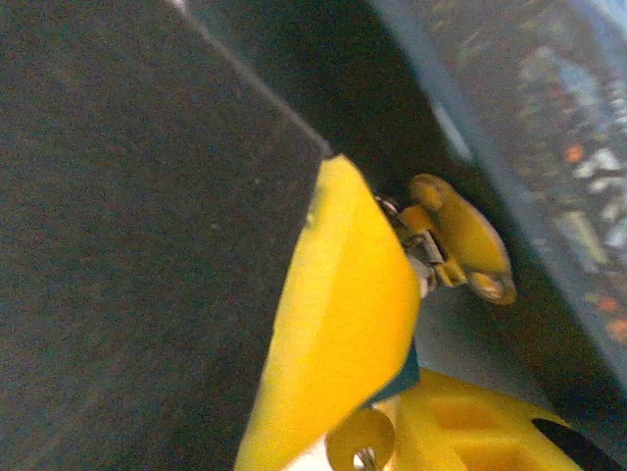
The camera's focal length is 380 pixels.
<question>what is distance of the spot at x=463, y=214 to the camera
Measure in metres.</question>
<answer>The spot at x=463, y=214 sits about 0.065 m away.</answer>
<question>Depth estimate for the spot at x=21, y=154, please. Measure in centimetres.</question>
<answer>Roughly 2.9 cm.</answer>
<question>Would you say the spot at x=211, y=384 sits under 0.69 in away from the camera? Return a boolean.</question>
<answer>false</answer>
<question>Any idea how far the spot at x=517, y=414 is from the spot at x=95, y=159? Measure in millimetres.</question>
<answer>I get 73 mm.</answer>
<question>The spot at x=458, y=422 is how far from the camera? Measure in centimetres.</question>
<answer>It's 7.2 cm away.</answer>
